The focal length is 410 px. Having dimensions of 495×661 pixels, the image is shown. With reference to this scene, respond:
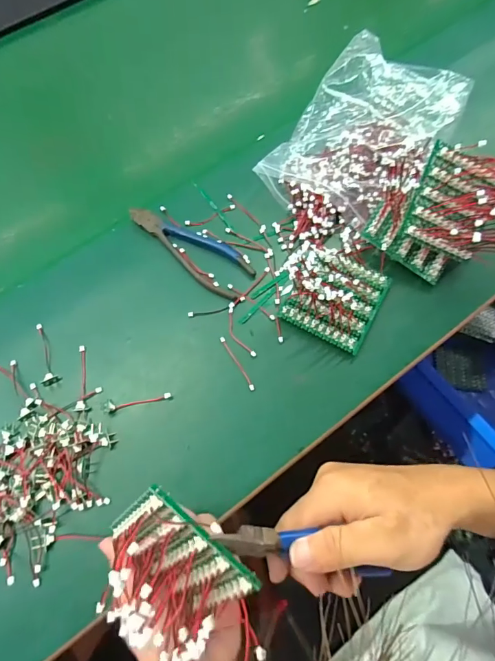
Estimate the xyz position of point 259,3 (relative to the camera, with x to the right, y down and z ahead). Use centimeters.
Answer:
(4.6, -124.6, 155.2)

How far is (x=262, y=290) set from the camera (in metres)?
0.402

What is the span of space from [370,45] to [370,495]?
48.2 centimetres

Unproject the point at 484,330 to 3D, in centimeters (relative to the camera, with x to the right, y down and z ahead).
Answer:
(42.9, 0.1, 73.5)

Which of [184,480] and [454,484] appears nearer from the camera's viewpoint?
[454,484]

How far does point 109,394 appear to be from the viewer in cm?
37.3

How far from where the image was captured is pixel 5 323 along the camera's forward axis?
400 millimetres

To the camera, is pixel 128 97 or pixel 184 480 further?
pixel 128 97

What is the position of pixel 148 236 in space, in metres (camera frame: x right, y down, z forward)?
(-0.104, -0.098, 0.425)

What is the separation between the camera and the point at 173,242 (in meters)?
0.421

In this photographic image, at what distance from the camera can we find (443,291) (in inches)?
15.80

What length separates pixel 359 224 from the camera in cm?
41.8

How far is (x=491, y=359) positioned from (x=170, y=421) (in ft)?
2.083

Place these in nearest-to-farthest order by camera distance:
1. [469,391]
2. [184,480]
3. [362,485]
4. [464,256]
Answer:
[362,485]
[184,480]
[464,256]
[469,391]

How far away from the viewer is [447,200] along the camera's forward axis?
369mm

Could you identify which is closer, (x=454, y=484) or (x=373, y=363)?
(x=454, y=484)

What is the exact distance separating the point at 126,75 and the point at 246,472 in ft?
2.048

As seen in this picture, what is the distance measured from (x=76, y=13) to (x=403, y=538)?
2.523ft

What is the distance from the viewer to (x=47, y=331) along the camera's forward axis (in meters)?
0.393

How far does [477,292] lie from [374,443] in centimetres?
40.4

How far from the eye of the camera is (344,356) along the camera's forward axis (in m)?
0.381

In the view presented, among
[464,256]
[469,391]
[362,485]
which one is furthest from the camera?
[469,391]

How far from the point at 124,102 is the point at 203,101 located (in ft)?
0.499
